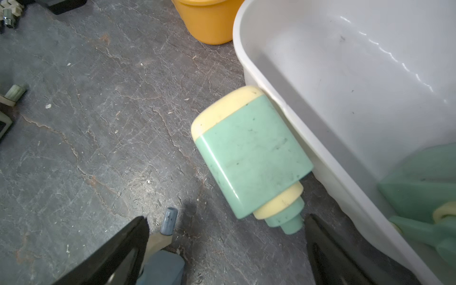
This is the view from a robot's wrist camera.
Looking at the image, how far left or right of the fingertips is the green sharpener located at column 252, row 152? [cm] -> Just about 1.5 cm right.
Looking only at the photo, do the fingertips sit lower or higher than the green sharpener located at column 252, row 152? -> In the photo, the fingertips appear lower than the green sharpener located at column 252, row 152.
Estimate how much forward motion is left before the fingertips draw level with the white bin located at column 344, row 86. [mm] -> Roughly 116 mm ahead of the tips.
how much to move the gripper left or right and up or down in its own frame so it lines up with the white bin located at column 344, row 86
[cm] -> Move 12.9 cm right and 5.8 cm up.
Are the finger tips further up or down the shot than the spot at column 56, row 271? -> The finger tips are further up in the shot.
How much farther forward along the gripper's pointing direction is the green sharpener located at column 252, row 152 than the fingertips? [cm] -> It's 1.6 cm.
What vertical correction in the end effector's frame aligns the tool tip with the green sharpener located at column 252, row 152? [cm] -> You'd move 4.0 cm up.
